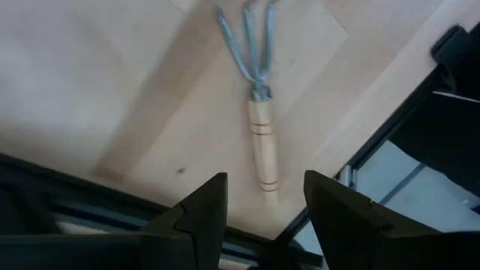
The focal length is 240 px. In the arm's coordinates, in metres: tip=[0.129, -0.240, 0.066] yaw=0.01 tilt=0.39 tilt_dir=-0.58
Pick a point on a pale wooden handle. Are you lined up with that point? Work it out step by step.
Pale wooden handle: pixel (259, 108)
Spot straight below the gripper: (221, 109)
Gap right in the image ≈ 0.028 m
Gap up in the image ≈ -0.002 m
Image right, in the arm's axes = (cos(yaw), sin(yaw)) = (cos(0.01), sin(0.01)) = (1.000, 0.010)
Image up, in the arm's axes = (-sin(yaw), cos(yaw)) = (-0.010, 1.000)
Move = gap right × image right + gap up × image up = 0.028 × (1.000, 0.010) + (-0.002) × (-0.010, 1.000) = (0.028, -0.002) m
New position = tip + move = (0.129, -0.240) + (0.028, -0.002) = (0.157, -0.242) m
Length of the move = √(0.028² + (-0.002)²) = 0.028 m
Lined up (within 0.02 m)? 0.028 ≥ 0.02, so no
